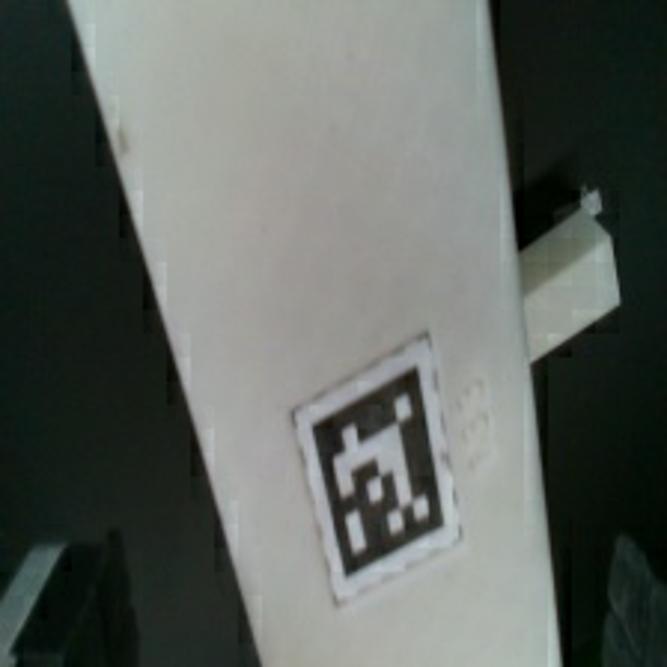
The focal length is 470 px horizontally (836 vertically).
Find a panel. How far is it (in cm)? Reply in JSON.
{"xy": [284, 269], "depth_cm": 7.8}
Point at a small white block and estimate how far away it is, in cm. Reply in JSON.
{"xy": [567, 263], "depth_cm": 22.5}
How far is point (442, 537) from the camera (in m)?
0.091
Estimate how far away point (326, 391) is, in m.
0.083
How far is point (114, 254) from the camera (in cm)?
25.9
